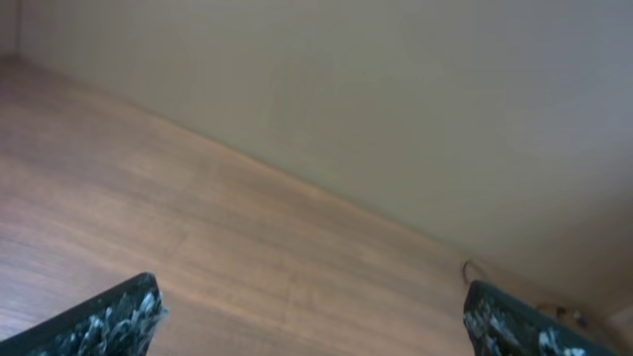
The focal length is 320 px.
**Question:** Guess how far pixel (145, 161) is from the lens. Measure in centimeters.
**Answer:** Depth: 53.5 centimeters.

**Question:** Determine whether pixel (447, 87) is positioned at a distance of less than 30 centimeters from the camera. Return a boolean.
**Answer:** False

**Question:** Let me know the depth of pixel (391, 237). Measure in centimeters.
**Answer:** Roughly 69.8 centimeters from the viewpoint.

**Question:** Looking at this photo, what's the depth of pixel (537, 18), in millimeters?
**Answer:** The depth is 562 millimeters.

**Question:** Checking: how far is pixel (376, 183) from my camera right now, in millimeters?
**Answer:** 737 millimeters from the camera.

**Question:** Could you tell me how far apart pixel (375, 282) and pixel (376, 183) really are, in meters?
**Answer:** 0.251 meters

